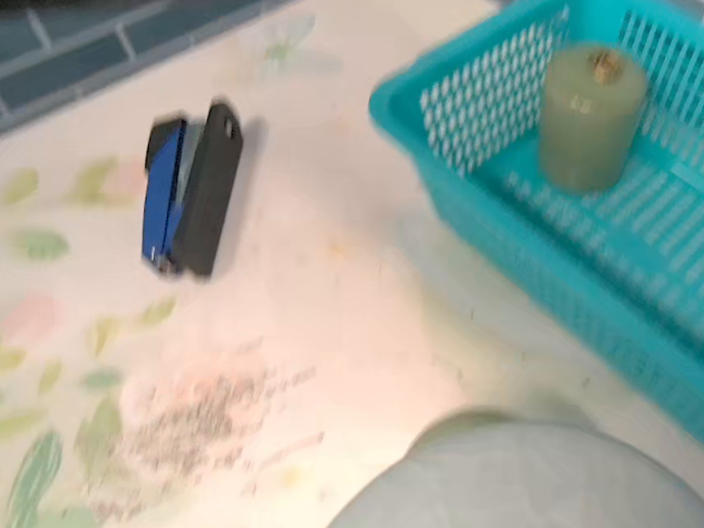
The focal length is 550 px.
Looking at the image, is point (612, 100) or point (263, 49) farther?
point (263, 49)

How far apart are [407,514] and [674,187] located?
478 millimetres

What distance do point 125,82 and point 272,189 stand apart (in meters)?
0.202

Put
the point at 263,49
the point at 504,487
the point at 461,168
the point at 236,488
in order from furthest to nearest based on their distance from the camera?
1. the point at 263,49
2. the point at 461,168
3. the point at 236,488
4. the point at 504,487

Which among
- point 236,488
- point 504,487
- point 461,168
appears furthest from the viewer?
point 461,168

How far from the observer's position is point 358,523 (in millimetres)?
82

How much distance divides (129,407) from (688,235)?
1.438 ft

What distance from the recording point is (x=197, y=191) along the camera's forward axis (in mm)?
470

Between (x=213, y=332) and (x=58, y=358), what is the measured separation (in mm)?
99

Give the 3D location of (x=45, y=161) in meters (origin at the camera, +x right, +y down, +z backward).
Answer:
(-0.244, -0.077, -0.565)

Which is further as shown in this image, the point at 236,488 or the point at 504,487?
the point at 236,488

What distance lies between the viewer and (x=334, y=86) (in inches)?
23.00

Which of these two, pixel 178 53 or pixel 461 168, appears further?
pixel 178 53

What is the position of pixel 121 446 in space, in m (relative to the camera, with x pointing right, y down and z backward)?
(-0.138, 0.110, -0.398)

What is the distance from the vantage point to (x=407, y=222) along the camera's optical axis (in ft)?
1.553

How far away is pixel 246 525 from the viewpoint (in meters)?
0.353

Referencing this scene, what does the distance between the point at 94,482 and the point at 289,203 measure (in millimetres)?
232

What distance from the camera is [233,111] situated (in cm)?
52.8

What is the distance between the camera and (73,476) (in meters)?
0.392

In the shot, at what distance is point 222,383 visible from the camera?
412 mm

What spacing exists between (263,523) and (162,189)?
252 mm

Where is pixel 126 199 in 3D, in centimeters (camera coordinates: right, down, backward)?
(-17.2, -4.6, -52.6)

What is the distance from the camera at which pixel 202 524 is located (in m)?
0.359
